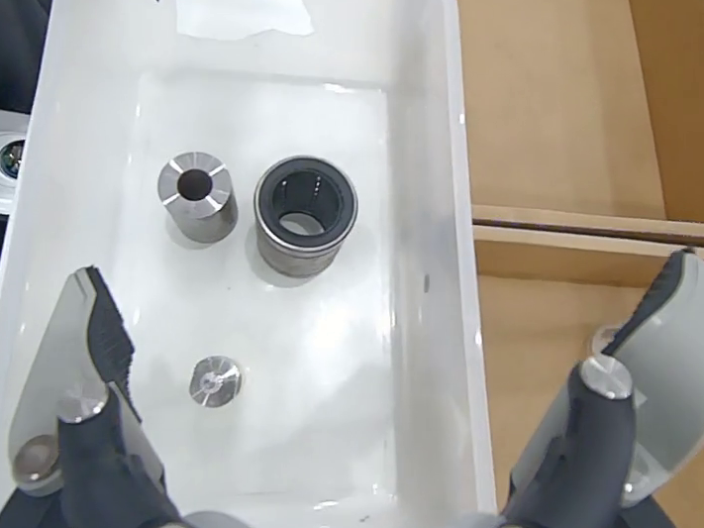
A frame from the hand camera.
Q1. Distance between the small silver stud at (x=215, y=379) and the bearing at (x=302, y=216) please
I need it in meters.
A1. 0.112 m.

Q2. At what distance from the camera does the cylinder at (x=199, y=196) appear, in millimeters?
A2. 263 mm.

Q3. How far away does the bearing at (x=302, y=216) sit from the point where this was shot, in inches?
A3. 11.9 in.

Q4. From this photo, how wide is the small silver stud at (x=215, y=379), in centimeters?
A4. 2.5 cm.

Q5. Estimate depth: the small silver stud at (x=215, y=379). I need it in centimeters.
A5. 23.8 cm.

